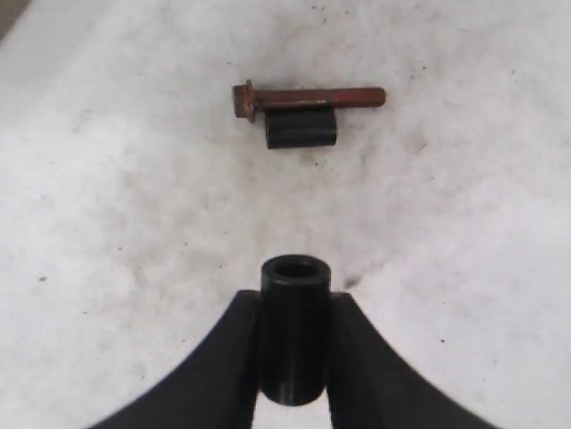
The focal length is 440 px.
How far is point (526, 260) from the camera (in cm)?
27.8
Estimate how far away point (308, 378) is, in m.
0.107
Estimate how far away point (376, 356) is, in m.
0.082
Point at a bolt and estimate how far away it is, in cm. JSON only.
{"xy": [251, 100], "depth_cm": 26.0}
